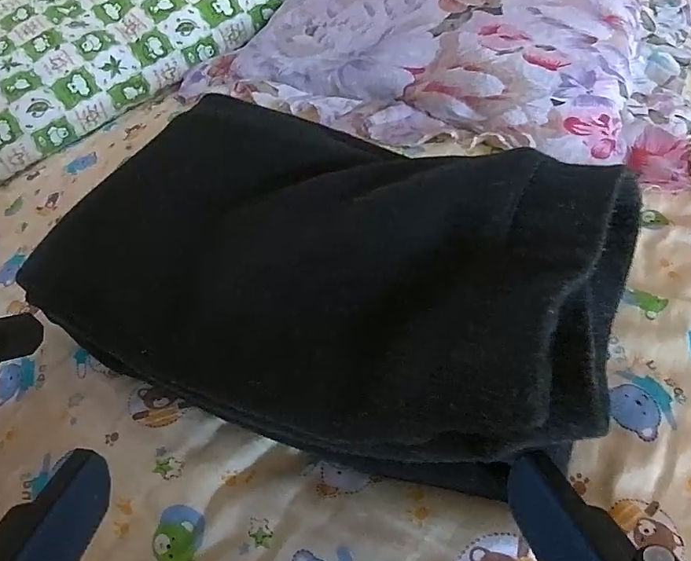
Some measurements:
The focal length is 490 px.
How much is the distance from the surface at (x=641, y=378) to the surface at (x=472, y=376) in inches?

distance from the surface at (x=641, y=378) to the surface at (x=472, y=376) is roughly 4.3 inches

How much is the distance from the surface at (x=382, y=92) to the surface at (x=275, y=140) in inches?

distance from the surface at (x=382, y=92) to the surface at (x=275, y=140) is roughly 7.0 inches

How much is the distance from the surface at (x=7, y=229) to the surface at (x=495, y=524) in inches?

distance from the surface at (x=7, y=229) to the surface at (x=495, y=524) is roughly 15.8 inches

